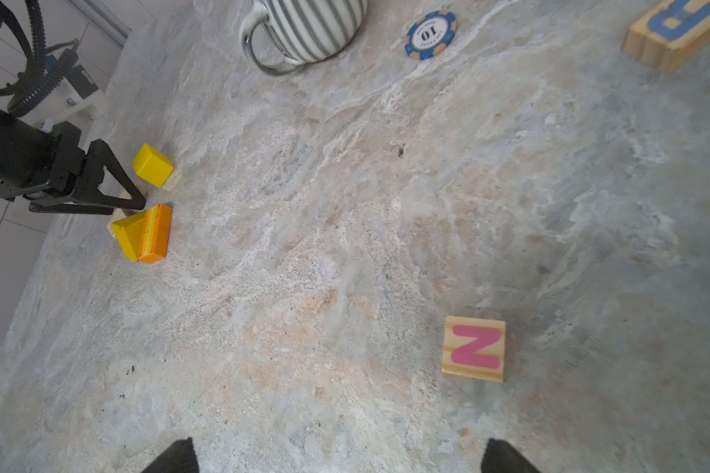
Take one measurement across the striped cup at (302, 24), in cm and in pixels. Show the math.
Actual size ≈ 10.0 cm
Edges: (241, 24), (361, 24)
Size in the image = 361 − 241 = 120 px
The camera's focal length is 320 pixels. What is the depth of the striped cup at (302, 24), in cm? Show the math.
Depth = focal length × actual size ÷ size in the image = 320 × 10.0 ÷ 120 = 26.7 cm
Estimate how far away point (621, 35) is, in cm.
18.8
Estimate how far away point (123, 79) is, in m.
0.547
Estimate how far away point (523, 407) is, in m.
0.163
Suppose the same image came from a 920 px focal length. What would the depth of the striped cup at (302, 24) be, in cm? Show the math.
Depth = focal length × actual size ÷ size in the image = 920 × 10.0 ÷ 120 = 76.7 cm
